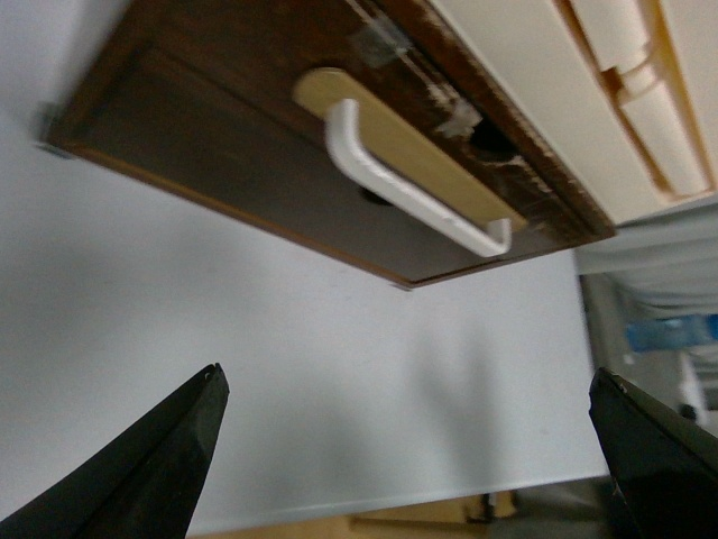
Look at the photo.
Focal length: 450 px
(1) At what distance from the camera does the handle at pixel column 404, row 195 appear? Report lengths in mm. Reply in plain English.
Solution: Depth: 232 millimetres.
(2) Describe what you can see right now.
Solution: A dark wooden piece with a white handle mounted on a tan strip rests on a white surface, with the two dark fingers of my gripper in the foreground and a blue bottle off to the right.
(3) Depth reading at the surface at column 468, row 404? Report lengths in mm. Reply in plain English.
Solution: I'd estimate 535 millimetres.
(4) What's the range from the camera to the surface at column 20, row 129? Report lengths in mm. Reply in plain English.
Solution: The depth is 250 millimetres.
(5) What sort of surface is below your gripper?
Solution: A smooth white tabletop.
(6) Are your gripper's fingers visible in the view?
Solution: Yes, two dark fingers show at the lower left and lower right.
(7) Depth reading at the surface at column 79, row 226? Report lengths in mm. Reply in plain English.
Solution: Depth: 263 millimetres.
